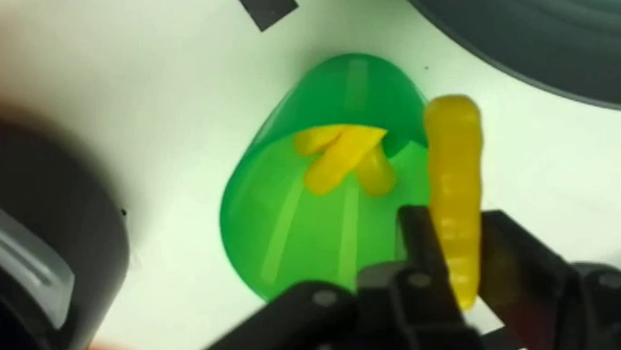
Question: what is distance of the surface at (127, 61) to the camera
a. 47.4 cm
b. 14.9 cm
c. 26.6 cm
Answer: c

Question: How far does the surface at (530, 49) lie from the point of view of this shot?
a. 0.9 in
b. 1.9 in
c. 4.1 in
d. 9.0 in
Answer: d

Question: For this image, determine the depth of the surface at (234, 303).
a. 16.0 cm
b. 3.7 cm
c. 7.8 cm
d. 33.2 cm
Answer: d

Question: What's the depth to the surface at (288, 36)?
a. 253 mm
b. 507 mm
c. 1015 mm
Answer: a

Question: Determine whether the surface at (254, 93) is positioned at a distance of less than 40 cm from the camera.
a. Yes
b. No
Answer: a

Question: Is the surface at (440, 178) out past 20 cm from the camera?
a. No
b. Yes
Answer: a

